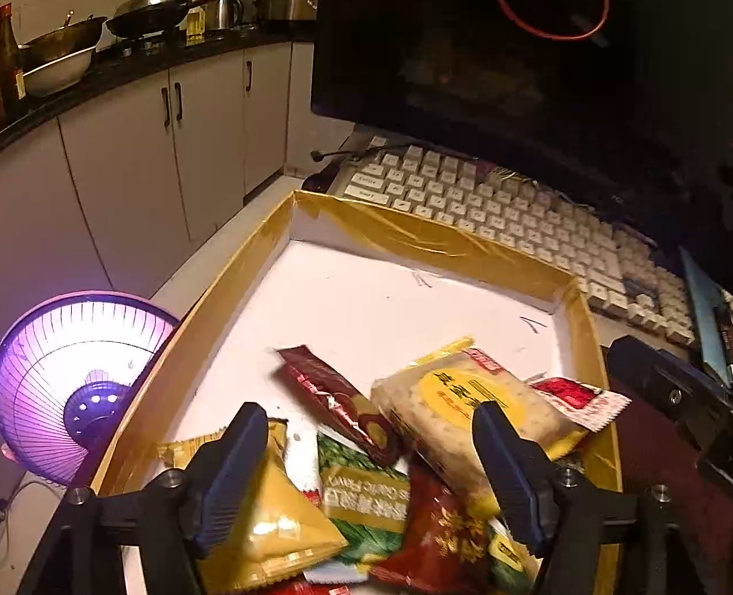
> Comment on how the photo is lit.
The indoor light is uneven, with a bright glow at the left and a dark area at the upper right.
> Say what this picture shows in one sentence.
A gripper reaches over a shallow box of wrapped snacks, with a keyboard and a dark screen behind it.
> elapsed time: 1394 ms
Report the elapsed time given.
1394 ms
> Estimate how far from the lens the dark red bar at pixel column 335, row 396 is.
Estimated at 16.6 centimeters.
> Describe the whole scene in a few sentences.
A shallow box with yellowish sides and a white bottom holds several packaged snacks in yellow, green, red and clear wrappers, with dark gripper fingers reaching over them. Behind the box are a light-coloured keyboard and a dark screen. To the left are a glowing round fan-shaped heater or lamp and pale cabinets under a dark counter with pans and a bowl on it.
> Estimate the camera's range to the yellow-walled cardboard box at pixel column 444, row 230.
Estimated at 24.8 centimeters.
